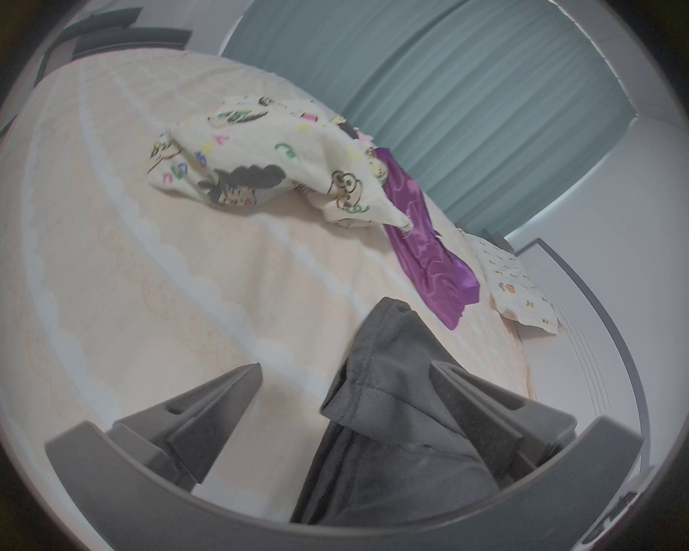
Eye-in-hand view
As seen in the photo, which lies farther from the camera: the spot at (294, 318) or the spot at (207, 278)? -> the spot at (294, 318)
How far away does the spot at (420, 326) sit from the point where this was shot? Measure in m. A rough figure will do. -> around 0.15m
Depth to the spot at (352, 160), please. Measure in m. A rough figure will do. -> around 0.14m
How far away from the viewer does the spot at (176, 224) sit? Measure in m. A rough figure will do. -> around 0.10m
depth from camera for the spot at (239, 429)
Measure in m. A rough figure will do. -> around 0.06m
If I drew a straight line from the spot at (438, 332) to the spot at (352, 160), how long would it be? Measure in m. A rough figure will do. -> around 0.23m
